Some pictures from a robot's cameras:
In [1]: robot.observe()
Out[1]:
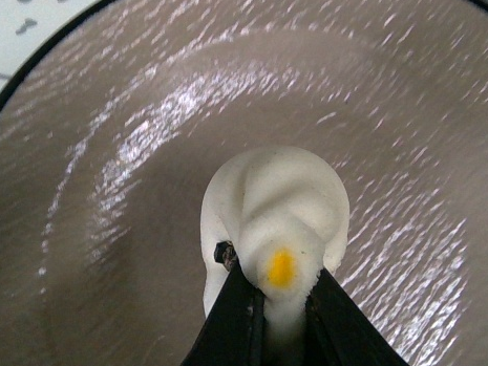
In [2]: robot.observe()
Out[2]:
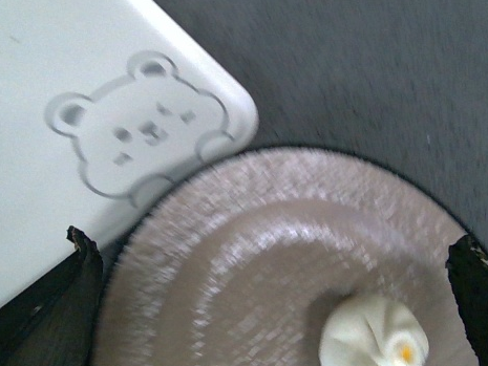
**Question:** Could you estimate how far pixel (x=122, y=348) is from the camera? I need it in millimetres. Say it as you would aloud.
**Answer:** One hundred eighty-five millimetres

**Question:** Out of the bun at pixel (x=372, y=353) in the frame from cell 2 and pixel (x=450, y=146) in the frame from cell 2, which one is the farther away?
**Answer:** Pixel (x=450, y=146) in the frame from cell 2

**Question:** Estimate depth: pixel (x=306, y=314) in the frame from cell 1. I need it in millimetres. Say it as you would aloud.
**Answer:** Seventy-eight millimetres

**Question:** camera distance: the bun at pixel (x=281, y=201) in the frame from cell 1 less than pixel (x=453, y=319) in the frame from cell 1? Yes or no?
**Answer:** Yes

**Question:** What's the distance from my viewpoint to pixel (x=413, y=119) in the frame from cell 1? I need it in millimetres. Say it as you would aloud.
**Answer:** One hundred fifty-five millimetres

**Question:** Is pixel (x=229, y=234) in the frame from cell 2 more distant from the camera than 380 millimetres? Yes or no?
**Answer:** No

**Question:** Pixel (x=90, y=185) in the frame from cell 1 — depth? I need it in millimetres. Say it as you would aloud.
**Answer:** One hundred forty millimetres

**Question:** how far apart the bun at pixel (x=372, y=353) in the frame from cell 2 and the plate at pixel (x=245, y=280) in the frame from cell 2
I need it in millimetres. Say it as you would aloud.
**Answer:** Seventy millimetres

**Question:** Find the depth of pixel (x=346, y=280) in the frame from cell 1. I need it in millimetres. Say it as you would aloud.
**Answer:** One hundred forty-one millimetres

